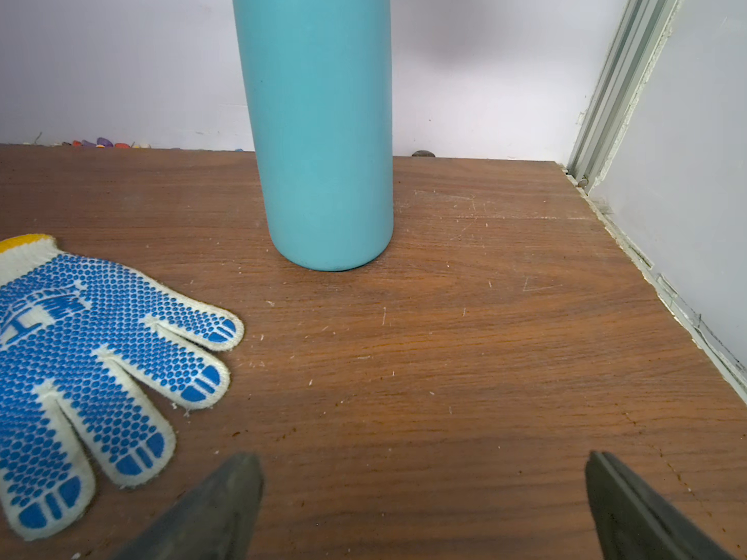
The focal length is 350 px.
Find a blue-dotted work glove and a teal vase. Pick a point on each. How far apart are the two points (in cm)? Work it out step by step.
Blue-dotted work glove: pixel (46, 364), depth ≈ 18.8 cm
Teal vase: pixel (322, 139), depth ≈ 20.5 cm
Gap across the image ≈ 19.0 cm
Depth gap = 20.5 − 18.8 = 1.7 cm
Total distance = √(gap across the image² + depth gap²) = √(19.0² + 1.7²) = 19.1 cm
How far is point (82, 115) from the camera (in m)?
0.38
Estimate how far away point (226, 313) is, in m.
0.23
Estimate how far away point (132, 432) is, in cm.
17.1
